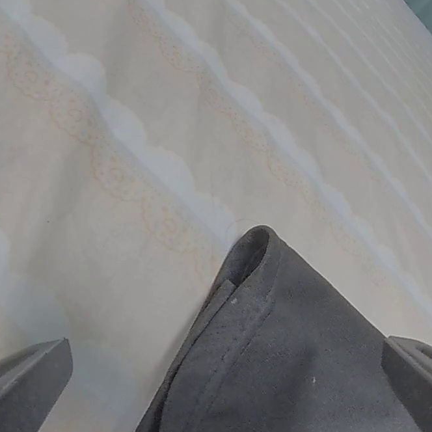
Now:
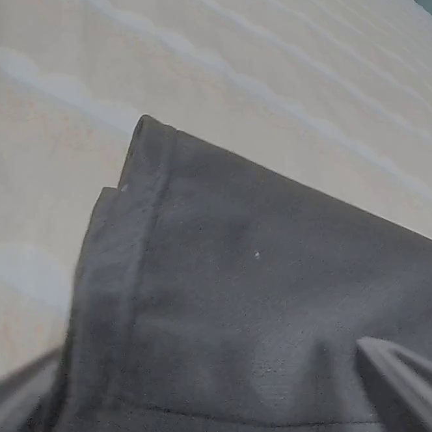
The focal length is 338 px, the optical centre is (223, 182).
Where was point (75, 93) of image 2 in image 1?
[177, 179]
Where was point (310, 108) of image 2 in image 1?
[378, 233]
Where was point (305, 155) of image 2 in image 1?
[363, 287]
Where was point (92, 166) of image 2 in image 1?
[180, 271]
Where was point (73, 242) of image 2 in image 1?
[148, 351]
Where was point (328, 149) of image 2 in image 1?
[383, 282]
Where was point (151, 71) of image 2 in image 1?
[251, 168]
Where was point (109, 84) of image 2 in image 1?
[211, 176]
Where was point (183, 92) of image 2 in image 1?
[275, 198]
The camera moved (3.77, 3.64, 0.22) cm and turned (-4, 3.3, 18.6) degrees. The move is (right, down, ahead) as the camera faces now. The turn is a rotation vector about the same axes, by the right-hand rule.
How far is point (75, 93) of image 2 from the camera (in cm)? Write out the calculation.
In image 1: (177, 179)
Lens distortion: too large to triangulate
Depth by eye ≈ 14.2 cm
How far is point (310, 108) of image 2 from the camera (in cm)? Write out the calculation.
In image 1: (378, 233)
Lens distortion: too large to triangulate
Depth by eye ≈ 22.1 cm
